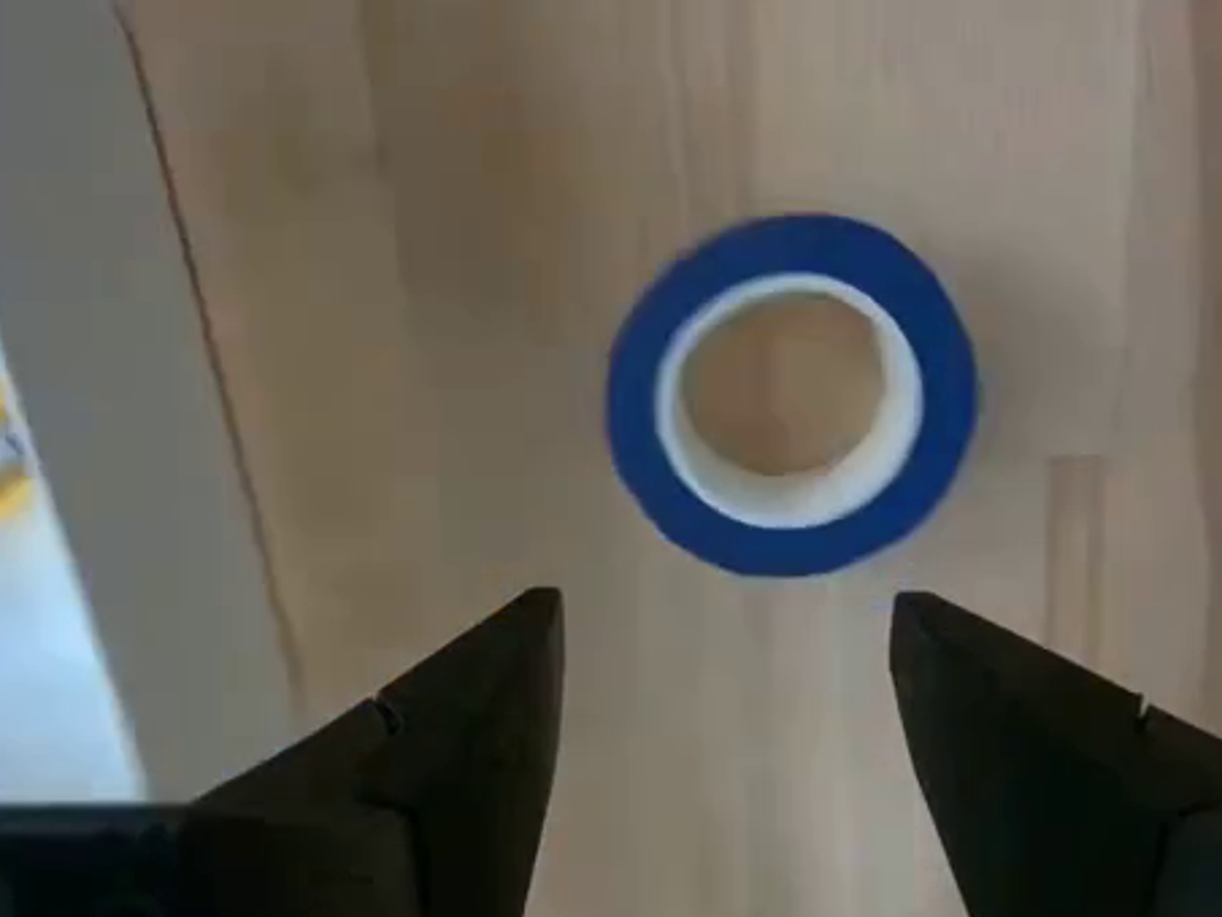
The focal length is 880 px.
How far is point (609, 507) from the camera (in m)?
0.178
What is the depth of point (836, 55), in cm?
15.1
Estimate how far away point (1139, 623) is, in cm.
17.6
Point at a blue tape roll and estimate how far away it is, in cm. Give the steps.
Pixel: (807, 531)
Endpoints: (623, 480), (956, 313)
Size in the image = √((956 − 623)² + (480 − 313)²) = 373 px
Physical size ≈ 6.1 cm
Distance = focal length × physical size ÷ size in the image = 880 × 6.1 ÷ 373 = 14.4 cm
